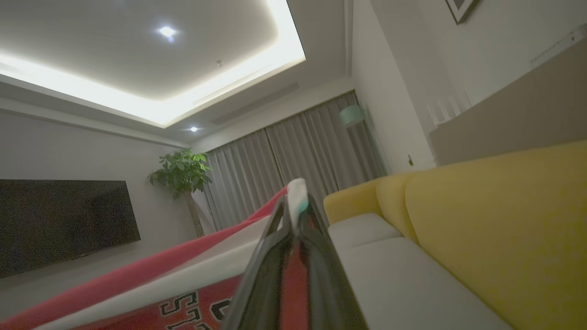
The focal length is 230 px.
Out of the dark screen at pixel (63, 220) and the potted plant at pixel (180, 173), closest to the camera is the dark screen.
The distance between the lens and the spot at (373, 107) is 266 cm.
Out of the spot at (87, 156) and the spot at (189, 131), closest to the camera is the spot at (87, 156).
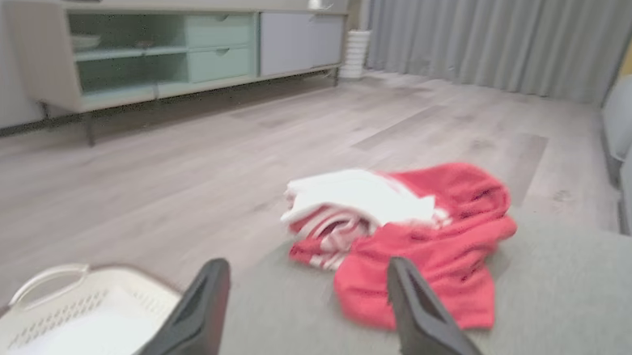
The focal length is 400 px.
Out of the spot at (78, 275) and the spot at (449, 131), closest to the camera is the spot at (78, 275).
The distance between the lens and the low cabinet at pixel (160, 51) is 175 cm.
Out of the spot at (104, 178) and the spot at (254, 46), closest to the camera is the spot at (104, 178).
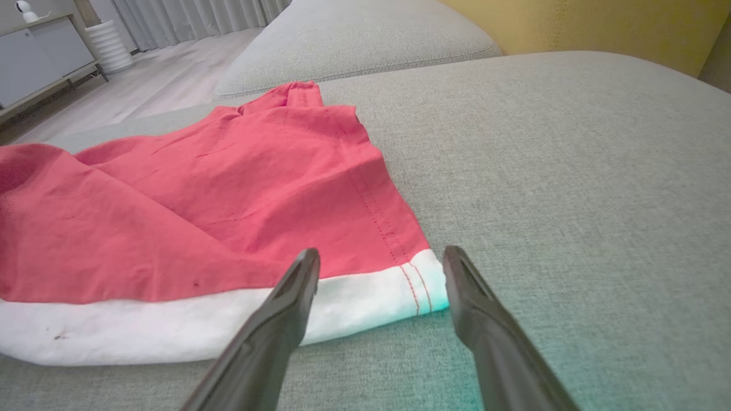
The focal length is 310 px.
Out of the spot at (532, 38) and the spot at (358, 321), closest to the camera is the spot at (358, 321).
The distance between the lens and the spot at (86, 7) is 261 cm.
Out of the spot at (397, 302) and the spot at (572, 63), closest to the camera is the spot at (397, 302).
